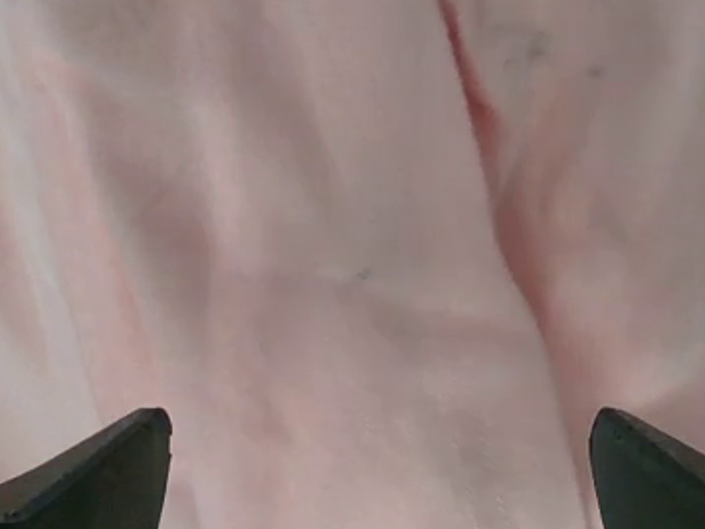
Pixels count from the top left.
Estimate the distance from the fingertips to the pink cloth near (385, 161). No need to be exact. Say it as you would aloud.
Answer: six centimetres
